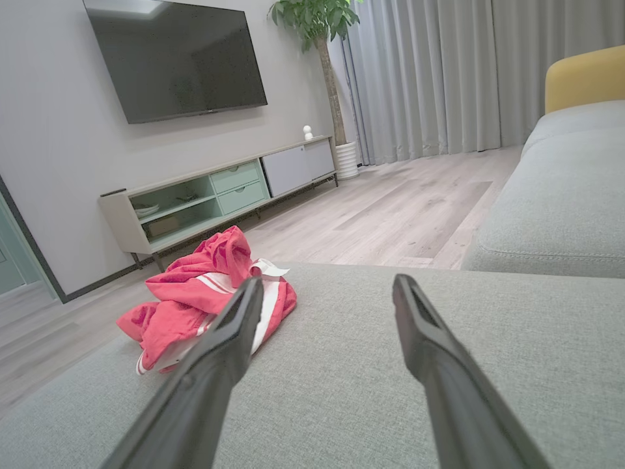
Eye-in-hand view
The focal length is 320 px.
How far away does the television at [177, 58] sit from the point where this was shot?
Roughly 7.4 ft
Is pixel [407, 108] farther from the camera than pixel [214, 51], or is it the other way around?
Pixel [407, 108]
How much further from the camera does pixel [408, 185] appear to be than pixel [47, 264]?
Roughly 2.6 ft
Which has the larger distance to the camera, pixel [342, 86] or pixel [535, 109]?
Pixel [342, 86]
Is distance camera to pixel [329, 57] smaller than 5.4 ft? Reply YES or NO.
NO
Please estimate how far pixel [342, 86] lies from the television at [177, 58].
Roughly 6.9 ft
